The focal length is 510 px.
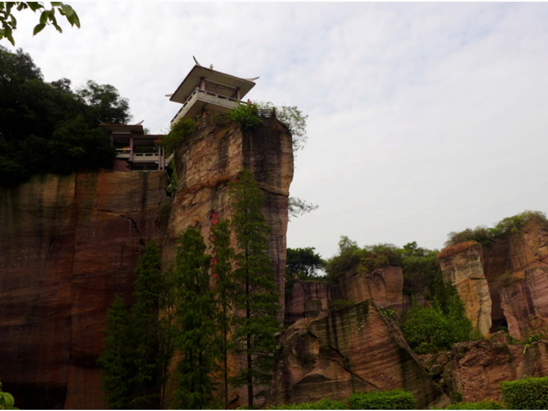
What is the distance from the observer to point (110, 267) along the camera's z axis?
21.7 meters

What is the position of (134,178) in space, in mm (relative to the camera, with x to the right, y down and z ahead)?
(-6419, -1260, 23666)

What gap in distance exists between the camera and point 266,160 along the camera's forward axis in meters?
18.9

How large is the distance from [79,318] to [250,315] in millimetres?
9770

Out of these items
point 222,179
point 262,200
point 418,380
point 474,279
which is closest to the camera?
point 418,380

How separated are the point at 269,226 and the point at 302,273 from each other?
26702 mm

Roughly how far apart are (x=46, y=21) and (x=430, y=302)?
25827mm

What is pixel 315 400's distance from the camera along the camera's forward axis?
40.0 ft

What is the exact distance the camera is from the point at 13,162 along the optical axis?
72.6 feet

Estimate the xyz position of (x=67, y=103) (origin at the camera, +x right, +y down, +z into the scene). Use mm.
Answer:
(-10176, -5016, 25481)

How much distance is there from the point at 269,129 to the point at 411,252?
24740 mm

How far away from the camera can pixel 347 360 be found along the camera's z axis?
40.8ft

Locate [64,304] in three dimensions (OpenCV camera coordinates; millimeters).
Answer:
(-8461, 4008, 20843)

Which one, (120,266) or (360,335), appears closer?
(360,335)

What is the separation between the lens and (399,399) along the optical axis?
1060 centimetres

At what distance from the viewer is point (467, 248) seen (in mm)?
30667

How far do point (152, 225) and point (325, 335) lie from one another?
1223cm

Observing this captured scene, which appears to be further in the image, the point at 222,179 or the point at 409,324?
the point at 222,179

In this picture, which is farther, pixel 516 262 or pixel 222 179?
pixel 516 262

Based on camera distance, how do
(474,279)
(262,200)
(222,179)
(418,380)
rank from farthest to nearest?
(474,279) → (222,179) → (262,200) → (418,380)

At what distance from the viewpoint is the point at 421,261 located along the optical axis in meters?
35.0

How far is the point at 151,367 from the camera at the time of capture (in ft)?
50.4

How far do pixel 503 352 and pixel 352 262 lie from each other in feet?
73.0
